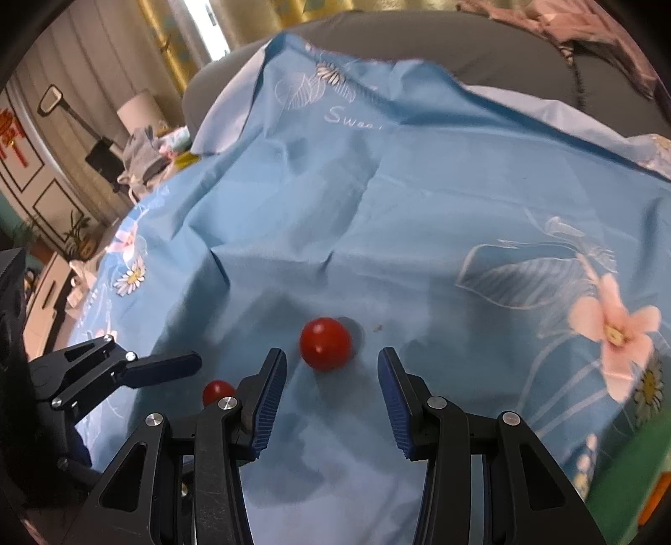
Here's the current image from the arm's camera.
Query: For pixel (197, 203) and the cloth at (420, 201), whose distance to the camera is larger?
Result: pixel (197, 203)
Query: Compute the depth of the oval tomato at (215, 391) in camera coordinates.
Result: ~141 millimeters
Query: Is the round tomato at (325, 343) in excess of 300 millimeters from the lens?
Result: no
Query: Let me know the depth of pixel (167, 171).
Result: ~471 millimeters
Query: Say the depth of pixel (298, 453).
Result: ~129 millimeters
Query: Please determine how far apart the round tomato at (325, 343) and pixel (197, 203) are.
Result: ~282 millimeters
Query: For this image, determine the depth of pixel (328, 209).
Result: ~194 millimeters
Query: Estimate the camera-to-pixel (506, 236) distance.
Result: ~164 millimeters
